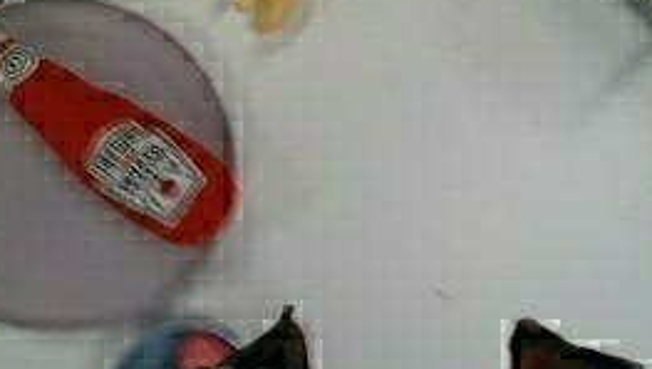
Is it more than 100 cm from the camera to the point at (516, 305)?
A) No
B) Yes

A

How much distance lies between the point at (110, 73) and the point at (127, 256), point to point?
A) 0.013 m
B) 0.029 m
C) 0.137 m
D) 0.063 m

C

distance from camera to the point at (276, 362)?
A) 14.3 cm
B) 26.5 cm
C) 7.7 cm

A

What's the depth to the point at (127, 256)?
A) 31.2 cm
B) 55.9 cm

B

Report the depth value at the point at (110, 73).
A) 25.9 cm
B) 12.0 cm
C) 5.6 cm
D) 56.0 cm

D

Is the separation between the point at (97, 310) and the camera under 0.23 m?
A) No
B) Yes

A

